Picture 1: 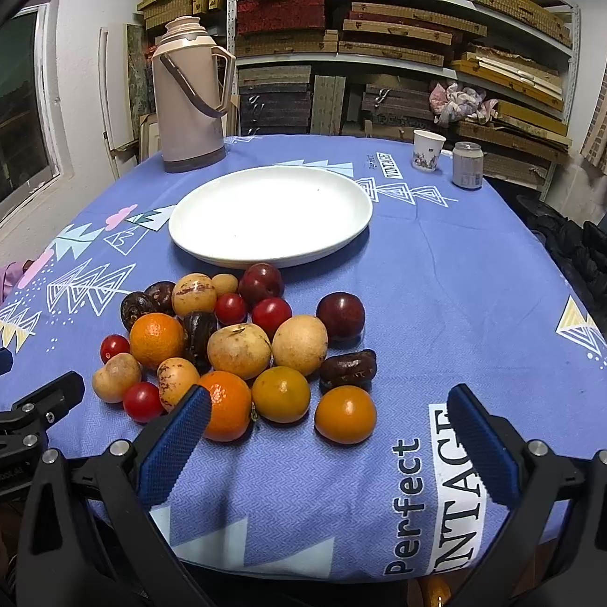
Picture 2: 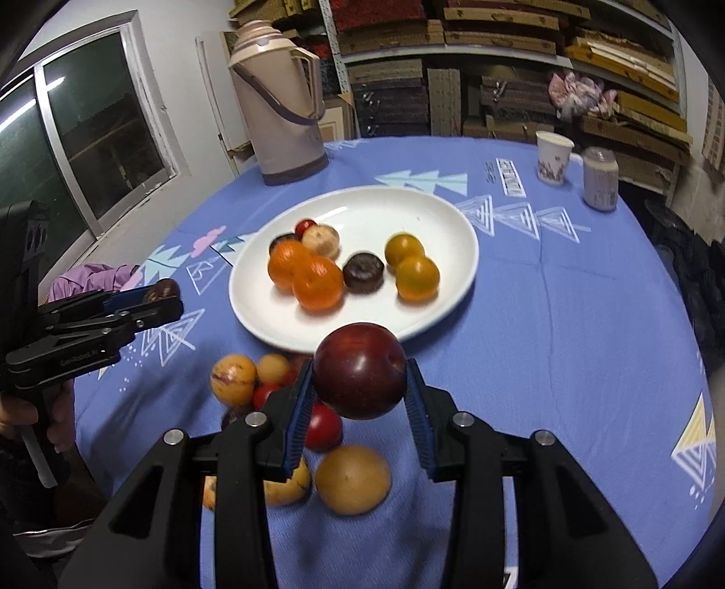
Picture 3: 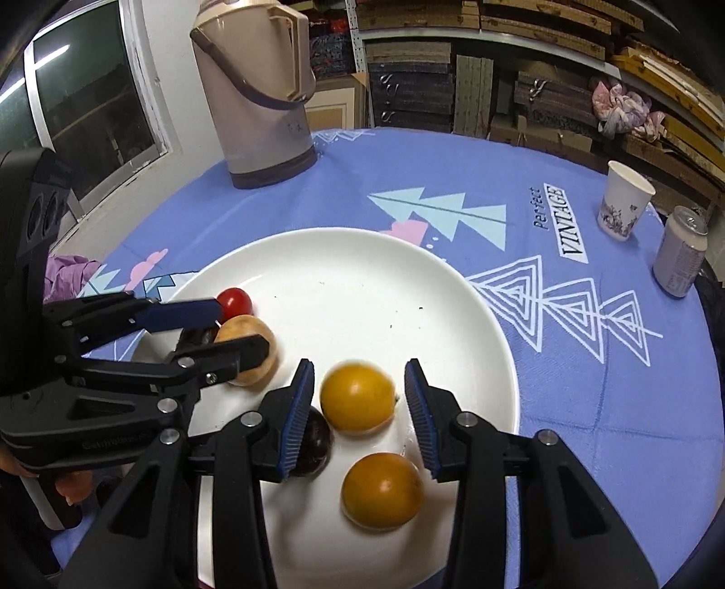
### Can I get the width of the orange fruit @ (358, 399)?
1.5 inches.

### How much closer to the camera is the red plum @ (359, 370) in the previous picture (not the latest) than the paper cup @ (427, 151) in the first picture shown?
16.8 inches.

